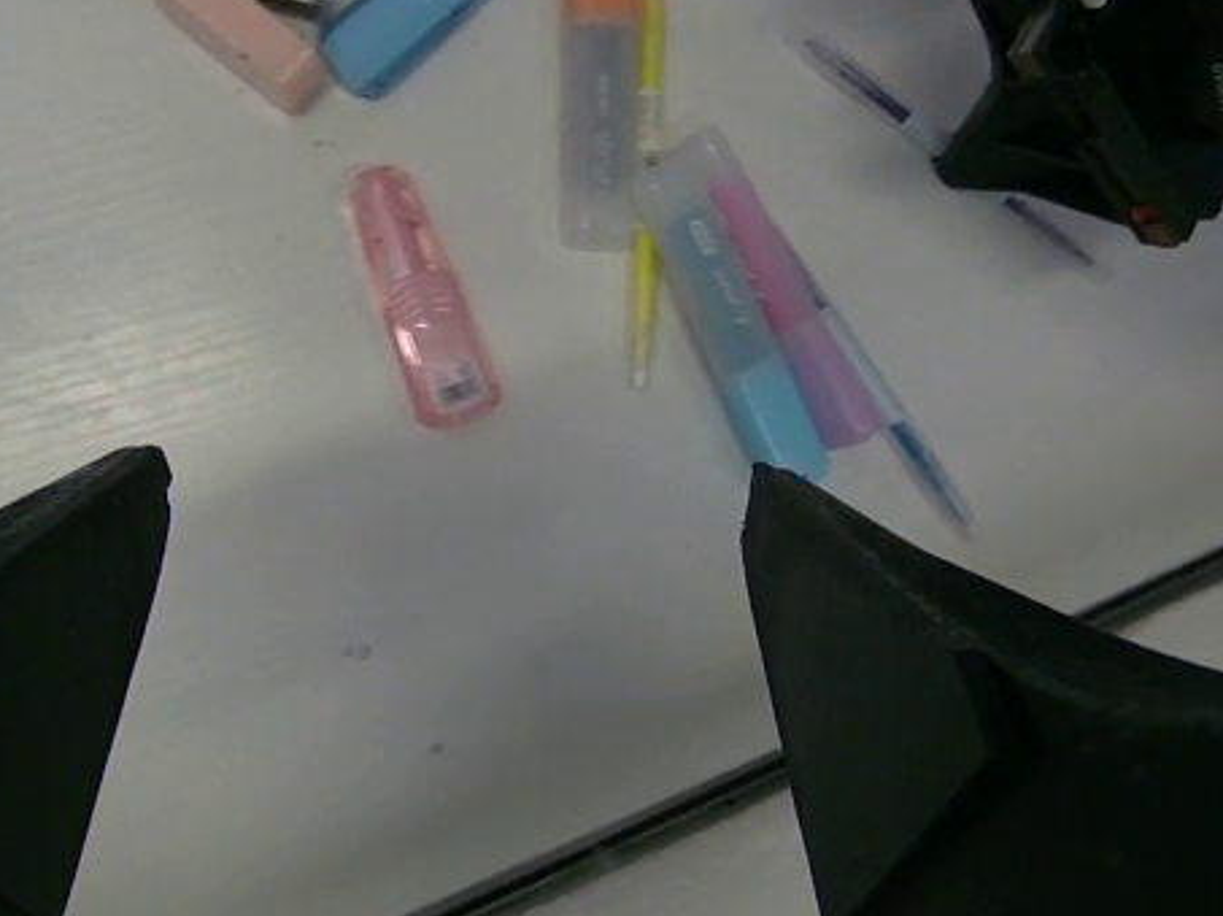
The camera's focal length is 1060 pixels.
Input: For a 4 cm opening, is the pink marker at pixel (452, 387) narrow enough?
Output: Yes
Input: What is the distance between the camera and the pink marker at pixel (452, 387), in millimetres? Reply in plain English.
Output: The pink marker at pixel (452, 387) is at a depth of 328 mm.
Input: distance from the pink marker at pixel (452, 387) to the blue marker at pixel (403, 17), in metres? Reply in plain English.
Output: Between the pink marker at pixel (452, 387) and the blue marker at pixel (403, 17), the distance is 0.117 m.
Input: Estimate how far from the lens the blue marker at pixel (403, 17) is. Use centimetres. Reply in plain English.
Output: The camera is separated from the blue marker at pixel (403, 17) by 33.2 cm.
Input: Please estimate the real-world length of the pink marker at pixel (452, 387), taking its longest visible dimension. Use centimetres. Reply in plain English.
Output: In the real world, the longest dimension of the pink marker at pixel (452, 387) is about 8.4 cm.
